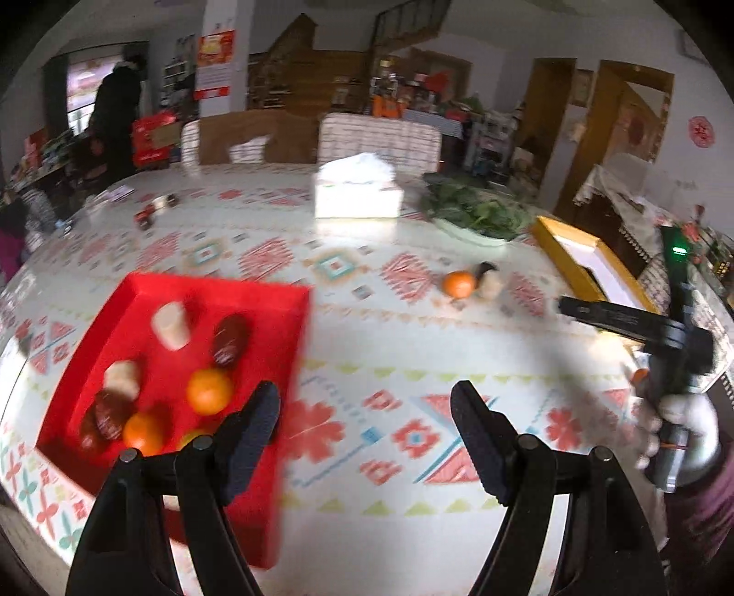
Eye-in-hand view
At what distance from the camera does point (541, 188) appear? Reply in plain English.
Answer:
255.1 cm or so.
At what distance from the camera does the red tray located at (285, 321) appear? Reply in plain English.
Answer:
27.0 cm or so.
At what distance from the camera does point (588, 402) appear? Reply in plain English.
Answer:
23.8 cm or so.
